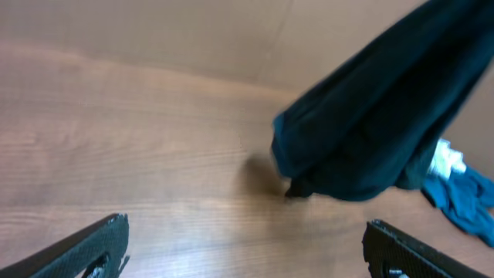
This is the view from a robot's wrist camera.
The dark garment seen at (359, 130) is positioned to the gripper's right.
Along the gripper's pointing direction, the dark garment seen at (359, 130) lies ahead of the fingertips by 19 cm.
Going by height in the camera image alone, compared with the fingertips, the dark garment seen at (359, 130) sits higher.
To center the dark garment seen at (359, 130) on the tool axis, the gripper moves 13 cm to the right and 4 cm down.
